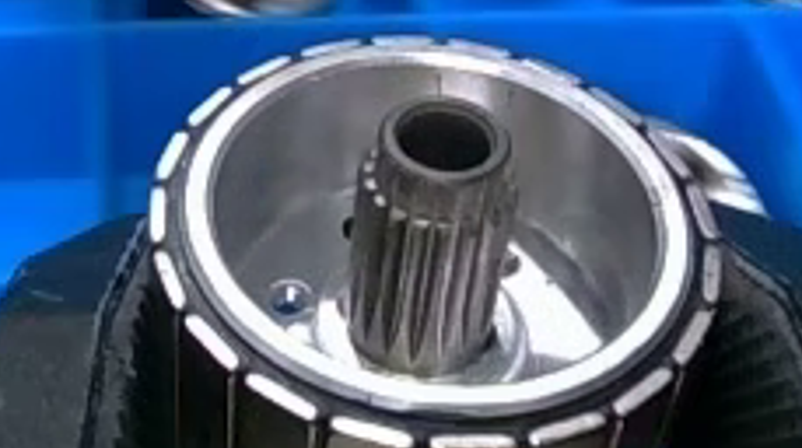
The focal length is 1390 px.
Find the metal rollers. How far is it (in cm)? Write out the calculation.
Location: (425, 313)
Edge pixels: (172, 365), (717, 295)
Apparent size = sqrt((717 - 172)^2 + (365 - 295)^2) = 549 px
Actual size: about 3.2 cm
Distance = focal length * actual size / apparent size = 1390 * 3.2 / 549 = 8.1 cm
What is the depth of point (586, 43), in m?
0.22
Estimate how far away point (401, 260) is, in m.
0.08
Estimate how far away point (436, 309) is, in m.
0.08
